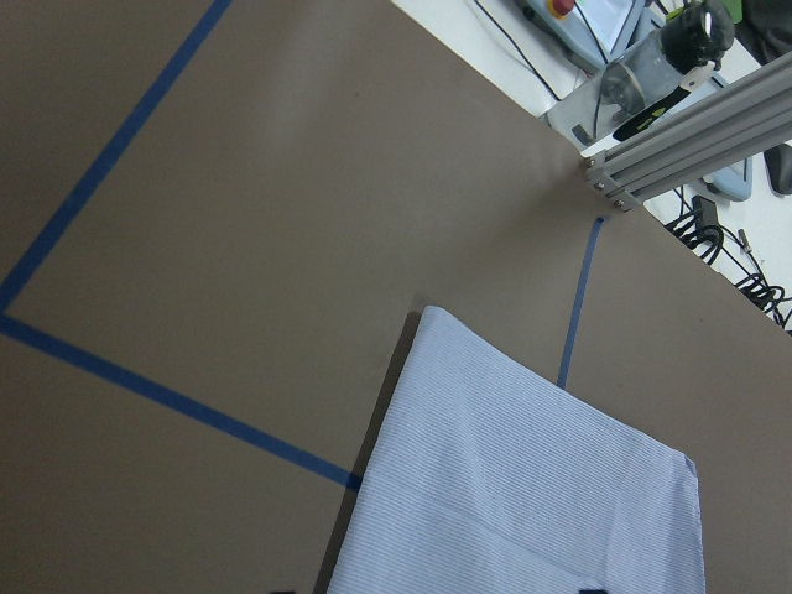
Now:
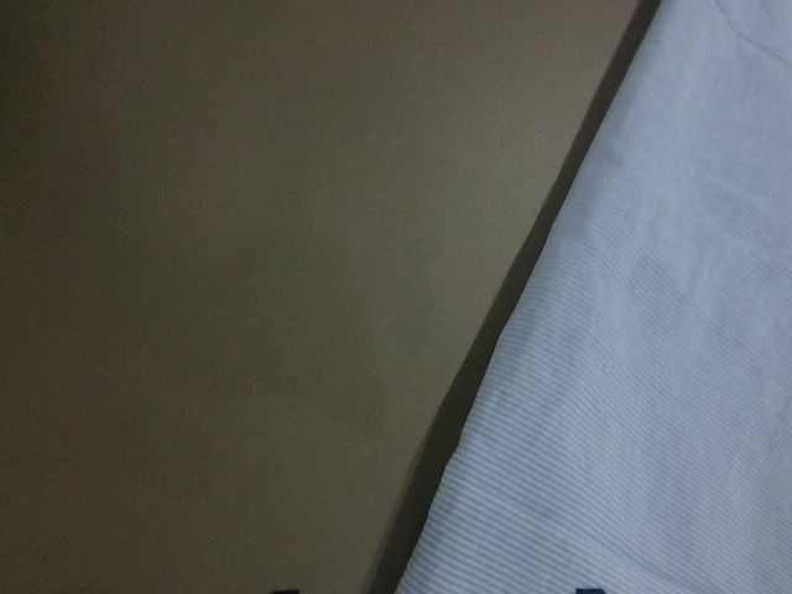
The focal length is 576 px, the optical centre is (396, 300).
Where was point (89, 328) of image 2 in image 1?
out of view
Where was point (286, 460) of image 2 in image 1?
out of view
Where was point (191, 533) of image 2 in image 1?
out of view
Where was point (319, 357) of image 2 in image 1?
out of view
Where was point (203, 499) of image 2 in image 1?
out of view
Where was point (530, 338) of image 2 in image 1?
out of view
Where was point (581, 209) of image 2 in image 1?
out of view
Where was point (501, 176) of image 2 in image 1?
out of view
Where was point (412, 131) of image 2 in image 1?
out of view
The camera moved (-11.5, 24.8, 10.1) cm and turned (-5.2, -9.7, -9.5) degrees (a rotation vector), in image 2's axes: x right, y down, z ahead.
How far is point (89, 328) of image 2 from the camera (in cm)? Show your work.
In image 1: out of view, so can't triangulate
Estimated depth ≈ 18.3 cm
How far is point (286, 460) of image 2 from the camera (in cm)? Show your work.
In image 1: out of view, so can't triangulate
Estimated depth ≈ 20.3 cm
